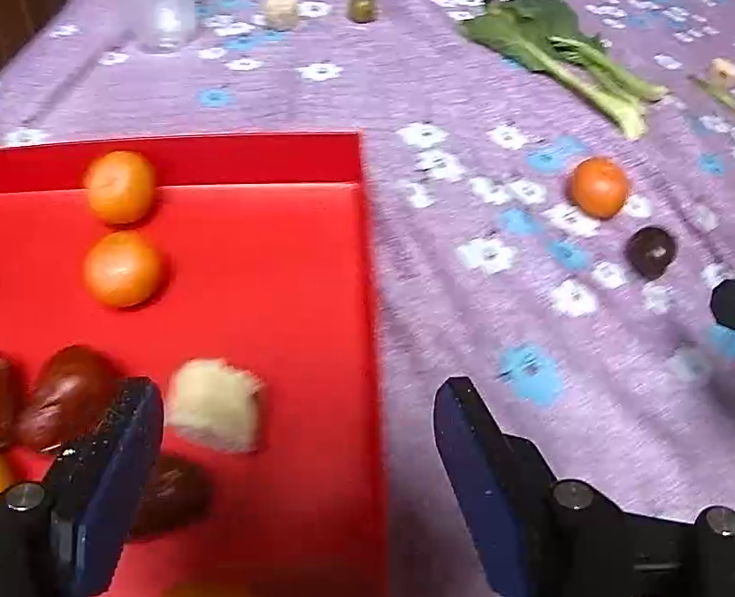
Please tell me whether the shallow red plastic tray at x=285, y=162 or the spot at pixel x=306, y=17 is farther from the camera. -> The spot at pixel x=306, y=17.
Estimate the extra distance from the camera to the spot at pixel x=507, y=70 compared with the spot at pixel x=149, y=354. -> Roughly 147 millimeters.
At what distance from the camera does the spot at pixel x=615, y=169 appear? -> Roughly 265 millimeters.
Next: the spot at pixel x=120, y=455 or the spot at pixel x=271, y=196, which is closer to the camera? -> The spot at pixel x=120, y=455.
